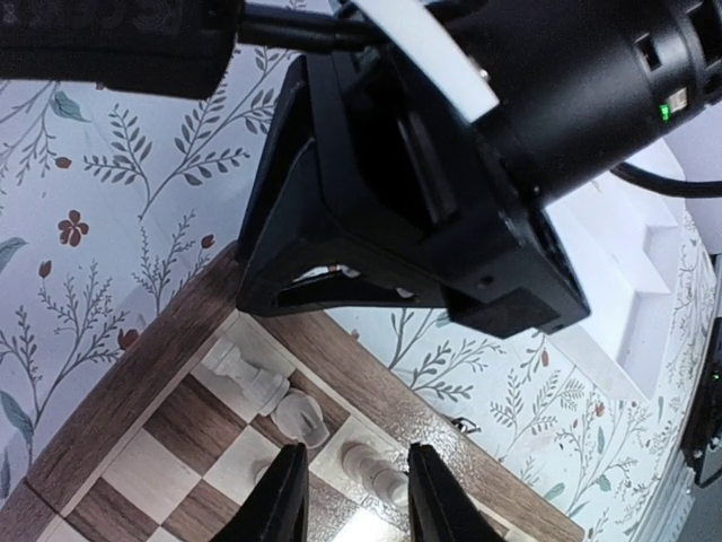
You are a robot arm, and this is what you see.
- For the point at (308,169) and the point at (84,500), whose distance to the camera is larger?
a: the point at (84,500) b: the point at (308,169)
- a
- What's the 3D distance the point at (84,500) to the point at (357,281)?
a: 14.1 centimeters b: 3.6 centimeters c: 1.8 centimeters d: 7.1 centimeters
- a
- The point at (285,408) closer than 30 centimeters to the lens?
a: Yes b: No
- a
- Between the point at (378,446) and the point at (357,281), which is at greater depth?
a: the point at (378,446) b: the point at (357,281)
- a
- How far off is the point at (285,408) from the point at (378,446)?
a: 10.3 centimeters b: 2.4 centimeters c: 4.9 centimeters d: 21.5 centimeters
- c
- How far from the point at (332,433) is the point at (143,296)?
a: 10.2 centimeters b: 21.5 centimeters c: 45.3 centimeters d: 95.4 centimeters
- a
